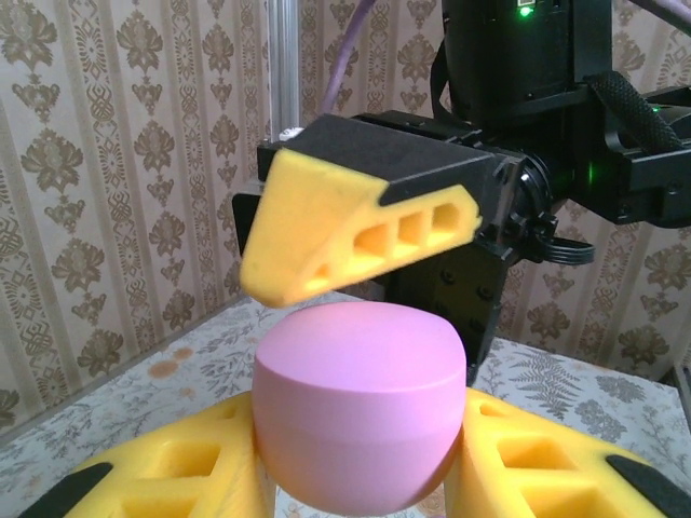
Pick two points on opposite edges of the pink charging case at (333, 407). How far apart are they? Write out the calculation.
Actual size ≈ 3.8 cm
Opposite edges: (252, 405), (462, 412)
Apparent size = √((462 - 252)² + (412 - 405)²) = 210 px
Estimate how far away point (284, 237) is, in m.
0.098
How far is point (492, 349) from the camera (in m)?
0.675
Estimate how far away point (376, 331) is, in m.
0.085
